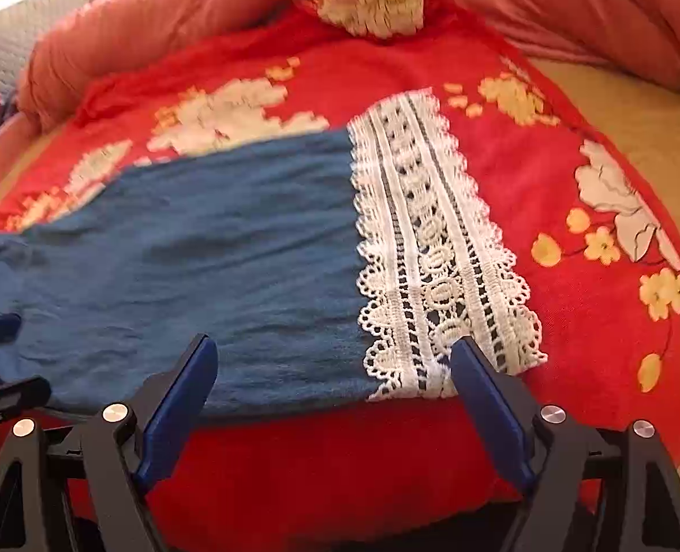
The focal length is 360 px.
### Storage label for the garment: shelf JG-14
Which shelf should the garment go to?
The garment should go to shelf JG-14.

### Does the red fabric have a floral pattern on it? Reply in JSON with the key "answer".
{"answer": "yes"}

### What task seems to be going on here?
Handling or folding a garment

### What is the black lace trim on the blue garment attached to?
The lace trim is white rather than black, and it is attached to the end of the blue fabric.

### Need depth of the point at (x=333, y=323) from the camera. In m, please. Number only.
0.148

